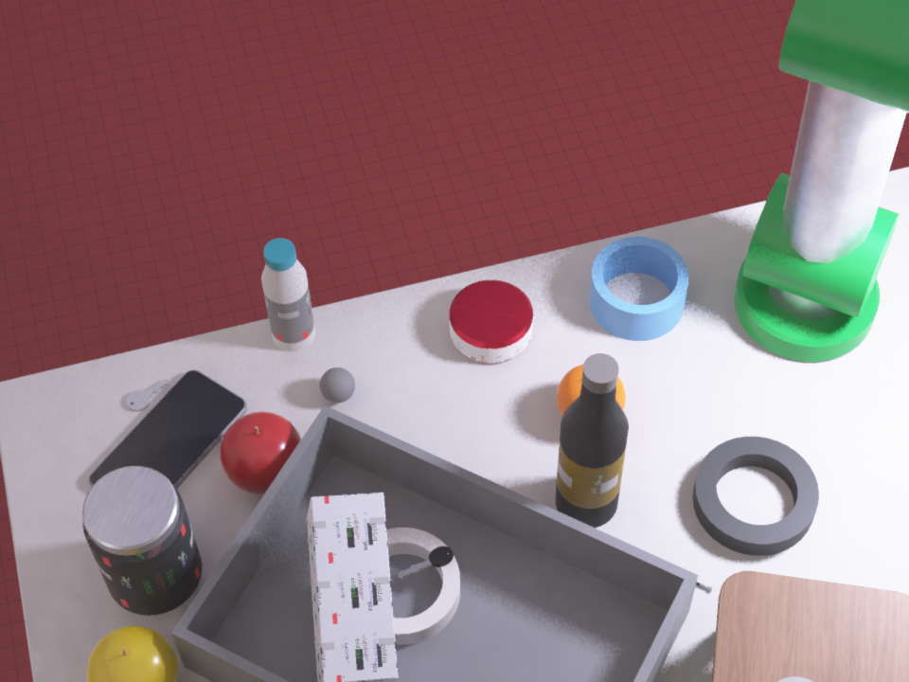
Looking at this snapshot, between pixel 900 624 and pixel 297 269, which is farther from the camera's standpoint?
pixel 297 269

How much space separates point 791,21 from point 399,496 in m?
0.584

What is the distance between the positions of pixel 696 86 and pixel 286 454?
161.3cm

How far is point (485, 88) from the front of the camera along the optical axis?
9.555ft

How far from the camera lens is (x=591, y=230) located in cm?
272.8

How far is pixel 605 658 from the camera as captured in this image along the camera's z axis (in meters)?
1.457

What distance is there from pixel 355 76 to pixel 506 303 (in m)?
1.388

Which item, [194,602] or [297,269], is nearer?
[194,602]

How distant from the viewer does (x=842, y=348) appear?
1.620 m

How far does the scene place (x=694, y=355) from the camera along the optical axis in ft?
5.385

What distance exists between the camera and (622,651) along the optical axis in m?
1.461

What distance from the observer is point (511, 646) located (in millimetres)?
1465

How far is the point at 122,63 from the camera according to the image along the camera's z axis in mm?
2960

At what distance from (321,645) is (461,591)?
189 millimetres

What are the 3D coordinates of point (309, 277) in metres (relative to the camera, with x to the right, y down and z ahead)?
(-0.240, -0.106, 2.683)

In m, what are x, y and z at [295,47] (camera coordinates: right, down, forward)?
(-0.290, -0.537, 2.976)

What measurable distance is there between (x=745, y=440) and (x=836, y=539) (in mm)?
125

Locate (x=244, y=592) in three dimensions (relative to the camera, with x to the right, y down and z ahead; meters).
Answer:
(-0.193, 0.232, 1.499)

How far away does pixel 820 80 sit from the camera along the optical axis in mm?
1294

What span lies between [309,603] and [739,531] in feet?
1.321

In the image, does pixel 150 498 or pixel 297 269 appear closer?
pixel 150 498
